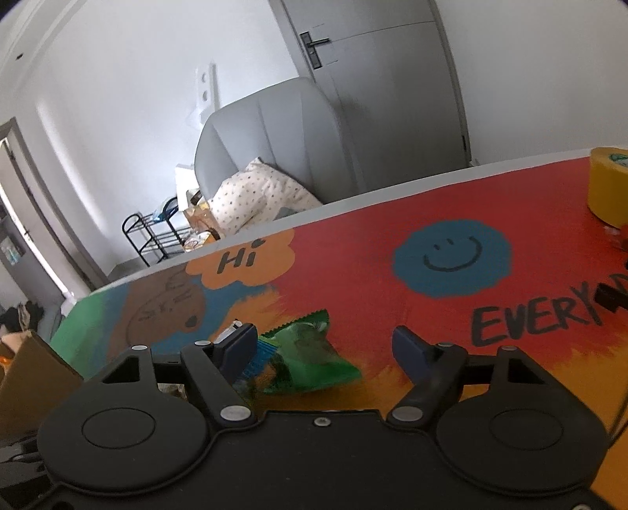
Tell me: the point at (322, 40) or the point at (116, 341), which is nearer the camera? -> point at (116, 341)
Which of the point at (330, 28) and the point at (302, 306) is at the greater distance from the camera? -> point at (330, 28)
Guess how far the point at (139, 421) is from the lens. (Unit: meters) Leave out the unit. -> 0.046
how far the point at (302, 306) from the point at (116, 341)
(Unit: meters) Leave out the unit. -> 0.242
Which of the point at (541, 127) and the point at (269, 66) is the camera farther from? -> point at (269, 66)
